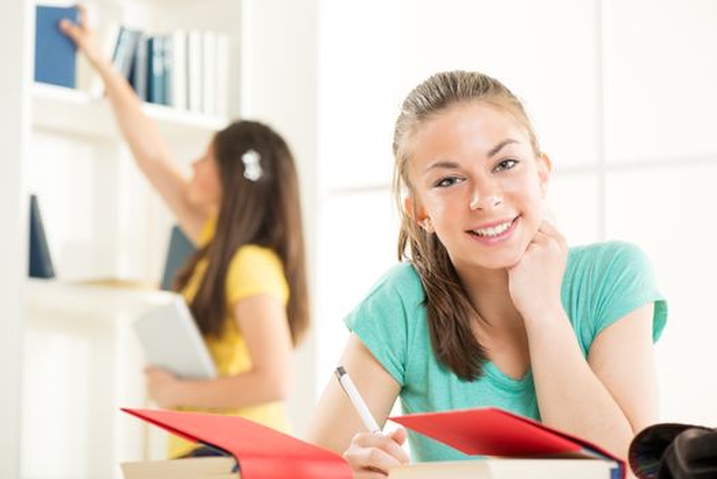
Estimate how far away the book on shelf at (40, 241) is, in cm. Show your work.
Opposite edges: (35, 195), (35, 278)
Actual span ≈ 23.7 cm
Span in pixels = 278 − 195 = 83 px
Focal length ≈ 1090 px
Distance from the camera = focal length × actual span ÷ span in pixels = 1090 × 23.7 ÷ 83 = 311.2 cm
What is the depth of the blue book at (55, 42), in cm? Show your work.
Opposite edges: (56, 6), (55, 85)
Actual span ≈ 23.2 cm
Span in pixels = √((56 − 55)² + (85 − 6)²) = 79 px
Distance from the camera = focal length × actual span ÷ span in pixels = 1090 × 23.2 ÷ 79 = 320.1 cm
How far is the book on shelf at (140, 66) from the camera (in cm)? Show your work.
Opposite edges: (141, 32), (139, 99)
Actual span ≈ 20.8 cm
Span in pixels = √((141 − 139)² + (99 − 32)²) = 67 px
Distance from the camera = focal length × actual span ÷ span in pixels = 1090 × 20.8 ÷ 67 = 338.4 cm
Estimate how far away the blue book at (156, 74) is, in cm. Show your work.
Opposite edges: (155, 35), (155, 103)
Actual span ≈ 21.5 cm
Span in pixels = 103 − 35 = 68 px
Distance from the camera = focal length × actual span ÷ span in pixels = 1090 × 21.5 ÷ 68 = 344.6 cm
